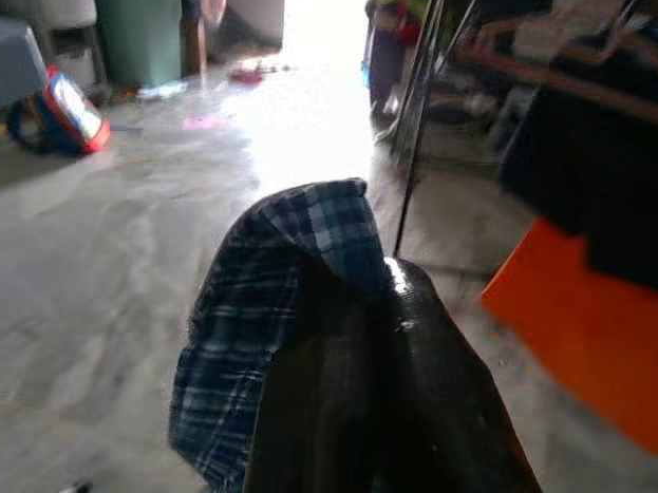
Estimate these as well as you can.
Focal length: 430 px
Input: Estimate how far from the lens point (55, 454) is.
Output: 78.3 cm
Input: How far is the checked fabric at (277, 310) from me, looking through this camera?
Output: 10.4 cm
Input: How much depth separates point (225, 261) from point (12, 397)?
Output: 73.6 cm
